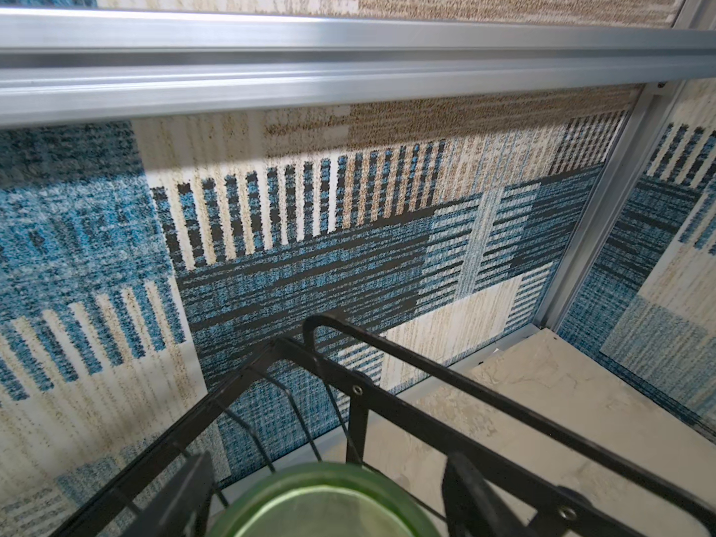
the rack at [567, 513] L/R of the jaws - right
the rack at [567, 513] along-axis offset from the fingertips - 1.7 cm
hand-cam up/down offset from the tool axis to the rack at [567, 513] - down 4.7 cm
